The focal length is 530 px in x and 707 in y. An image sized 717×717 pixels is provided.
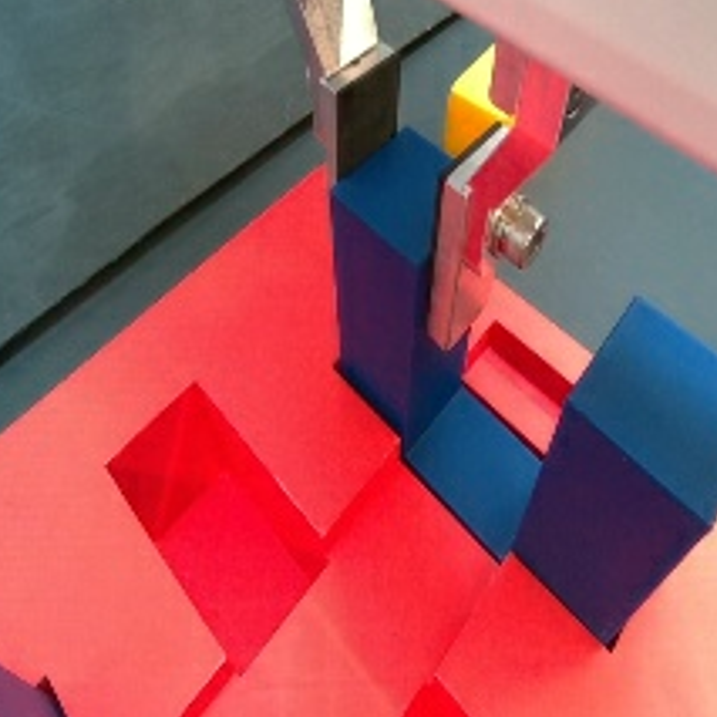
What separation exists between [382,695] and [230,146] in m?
0.245

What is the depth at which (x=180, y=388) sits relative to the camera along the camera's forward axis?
0.176 meters

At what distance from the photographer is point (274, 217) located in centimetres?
21.6

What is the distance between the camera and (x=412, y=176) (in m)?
0.149

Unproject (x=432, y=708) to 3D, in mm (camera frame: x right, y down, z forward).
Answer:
(21, 74, 146)

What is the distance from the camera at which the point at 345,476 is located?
16.0 cm

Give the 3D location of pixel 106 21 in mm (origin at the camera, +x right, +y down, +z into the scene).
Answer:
(-129, -129, 272)

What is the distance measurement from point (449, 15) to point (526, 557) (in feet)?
1.121

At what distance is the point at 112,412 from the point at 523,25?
0.152 meters

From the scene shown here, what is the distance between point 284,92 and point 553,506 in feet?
0.857

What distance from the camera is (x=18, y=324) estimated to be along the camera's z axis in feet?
0.828

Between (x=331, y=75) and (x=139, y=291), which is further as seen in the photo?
(x=139, y=291)

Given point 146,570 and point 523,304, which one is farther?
point 523,304

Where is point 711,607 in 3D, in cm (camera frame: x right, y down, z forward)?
(9.5, 5.0, 13.7)

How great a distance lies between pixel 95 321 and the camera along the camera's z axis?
266mm

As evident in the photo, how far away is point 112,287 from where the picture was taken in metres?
0.277

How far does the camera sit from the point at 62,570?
0.147m

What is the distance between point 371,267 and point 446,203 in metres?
0.032

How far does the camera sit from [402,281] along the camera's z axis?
0.456 feet

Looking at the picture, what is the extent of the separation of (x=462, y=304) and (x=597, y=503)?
4.8cm

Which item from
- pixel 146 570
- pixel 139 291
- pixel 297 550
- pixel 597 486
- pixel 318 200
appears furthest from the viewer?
pixel 139 291

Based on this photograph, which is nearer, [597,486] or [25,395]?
[597,486]

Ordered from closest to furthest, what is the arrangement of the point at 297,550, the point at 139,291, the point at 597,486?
the point at 597,486 < the point at 297,550 < the point at 139,291
